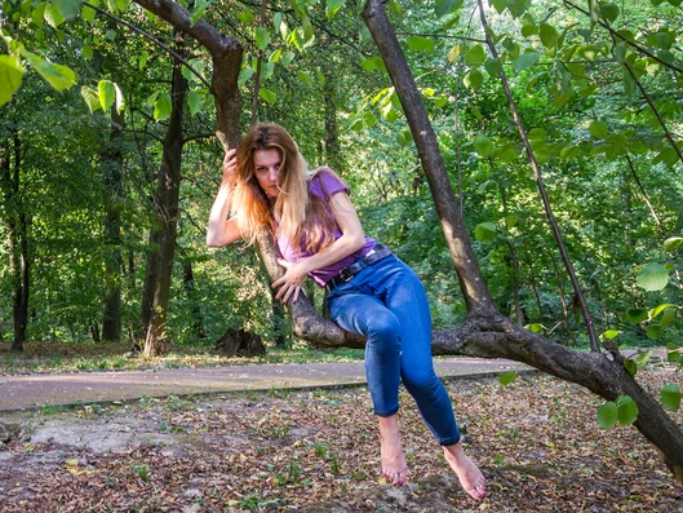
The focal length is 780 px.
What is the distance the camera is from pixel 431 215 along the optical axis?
18.9 metres

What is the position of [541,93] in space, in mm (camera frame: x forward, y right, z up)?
(14531, 3711, 3018)

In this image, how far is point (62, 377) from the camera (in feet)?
33.2

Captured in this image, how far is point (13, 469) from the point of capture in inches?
223

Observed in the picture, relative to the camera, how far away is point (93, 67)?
13.0 m

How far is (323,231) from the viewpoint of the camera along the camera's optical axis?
11.3 ft

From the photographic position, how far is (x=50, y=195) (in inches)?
591

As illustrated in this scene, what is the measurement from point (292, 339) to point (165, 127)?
9082mm

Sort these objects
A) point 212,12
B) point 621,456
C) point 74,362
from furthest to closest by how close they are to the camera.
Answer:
point 74,362, point 212,12, point 621,456

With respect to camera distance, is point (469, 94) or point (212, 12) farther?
point (469, 94)

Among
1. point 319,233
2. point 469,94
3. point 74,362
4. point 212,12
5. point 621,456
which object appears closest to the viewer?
point 319,233

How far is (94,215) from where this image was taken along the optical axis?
15.5m

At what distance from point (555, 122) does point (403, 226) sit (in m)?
8.82

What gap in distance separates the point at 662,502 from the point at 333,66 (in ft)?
29.2

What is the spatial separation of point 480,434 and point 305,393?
2492 mm

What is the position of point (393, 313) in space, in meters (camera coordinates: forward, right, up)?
(3.36, 0.22, -0.24)

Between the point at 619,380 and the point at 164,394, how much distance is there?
6.08 metres

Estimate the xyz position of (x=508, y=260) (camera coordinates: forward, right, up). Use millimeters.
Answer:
(15467, 3290, -77)

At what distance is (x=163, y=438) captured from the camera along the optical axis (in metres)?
6.88

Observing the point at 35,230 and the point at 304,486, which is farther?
the point at 35,230

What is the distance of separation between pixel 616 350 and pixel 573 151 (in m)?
1.04

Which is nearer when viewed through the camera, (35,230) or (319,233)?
(319,233)

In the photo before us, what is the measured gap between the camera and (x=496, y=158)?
4201mm
